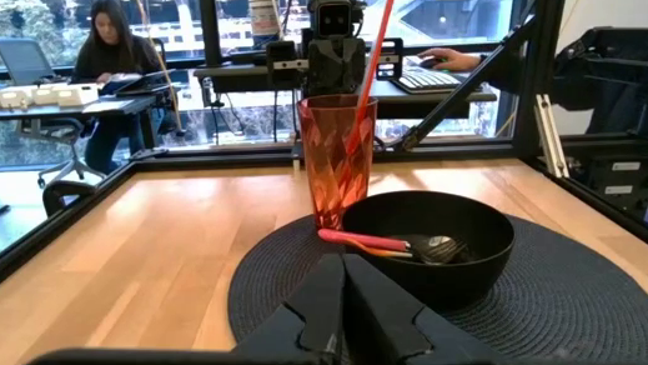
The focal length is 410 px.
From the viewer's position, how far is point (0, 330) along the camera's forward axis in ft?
1.129

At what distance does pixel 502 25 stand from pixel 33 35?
148.45 inches

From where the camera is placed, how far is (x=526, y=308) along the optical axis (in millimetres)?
361

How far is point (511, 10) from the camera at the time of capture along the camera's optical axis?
3315mm

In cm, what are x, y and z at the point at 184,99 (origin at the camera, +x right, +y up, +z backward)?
(-108.2, 63.9, -308.4)

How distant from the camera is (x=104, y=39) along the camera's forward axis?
2430mm

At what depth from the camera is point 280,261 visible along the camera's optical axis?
1.458 ft

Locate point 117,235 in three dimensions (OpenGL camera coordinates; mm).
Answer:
(-276, -71, -521)

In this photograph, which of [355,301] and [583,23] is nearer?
[355,301]

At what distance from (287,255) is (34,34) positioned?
3.760 metres

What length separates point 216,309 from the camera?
0.372m

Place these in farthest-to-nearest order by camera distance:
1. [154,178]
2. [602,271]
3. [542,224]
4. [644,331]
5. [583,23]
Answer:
[583,23] → [154,178] → [542,224] → [602,271] → [644,331]

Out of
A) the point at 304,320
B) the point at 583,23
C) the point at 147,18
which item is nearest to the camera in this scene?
the point at 304,320

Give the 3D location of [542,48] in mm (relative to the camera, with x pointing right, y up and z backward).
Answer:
(372, 228, -720)

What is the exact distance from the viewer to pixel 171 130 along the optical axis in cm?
269.0

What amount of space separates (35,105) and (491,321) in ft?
8.073

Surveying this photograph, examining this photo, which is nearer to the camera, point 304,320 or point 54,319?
point 304,320

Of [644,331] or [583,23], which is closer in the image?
[644,331]

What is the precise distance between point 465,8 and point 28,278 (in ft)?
11.565

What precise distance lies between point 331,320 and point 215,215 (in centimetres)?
53.1

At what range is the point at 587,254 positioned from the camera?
0.443 meters

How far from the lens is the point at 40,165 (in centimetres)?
339.7

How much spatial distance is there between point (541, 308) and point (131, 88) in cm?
248.9
